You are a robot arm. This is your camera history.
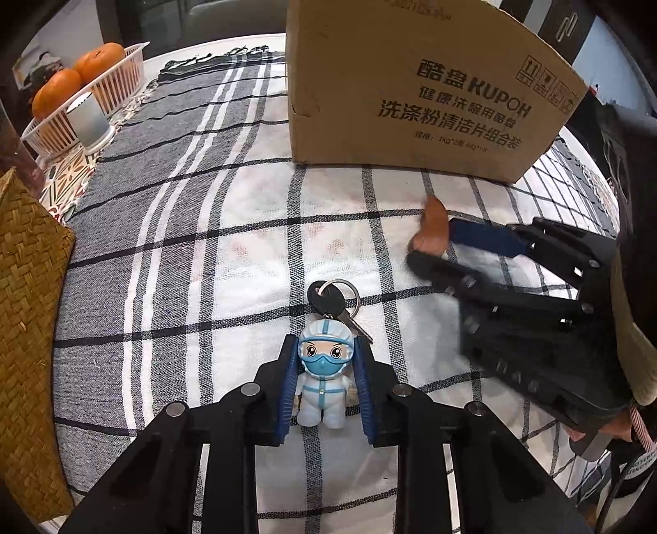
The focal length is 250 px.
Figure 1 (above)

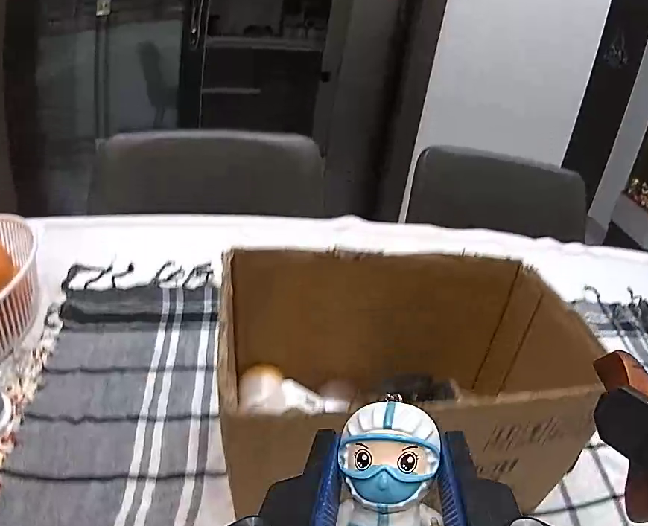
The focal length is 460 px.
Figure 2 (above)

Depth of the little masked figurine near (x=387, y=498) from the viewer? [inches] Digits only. 3.7
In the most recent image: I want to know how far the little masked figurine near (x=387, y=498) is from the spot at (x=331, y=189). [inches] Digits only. 69.8
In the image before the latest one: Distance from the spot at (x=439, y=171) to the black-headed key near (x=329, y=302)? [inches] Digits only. 6.0
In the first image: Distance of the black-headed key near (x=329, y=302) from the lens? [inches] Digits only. 5.0
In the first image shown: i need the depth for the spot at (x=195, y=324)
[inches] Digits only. 4.9
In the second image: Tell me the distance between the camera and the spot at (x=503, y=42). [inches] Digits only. 51.6
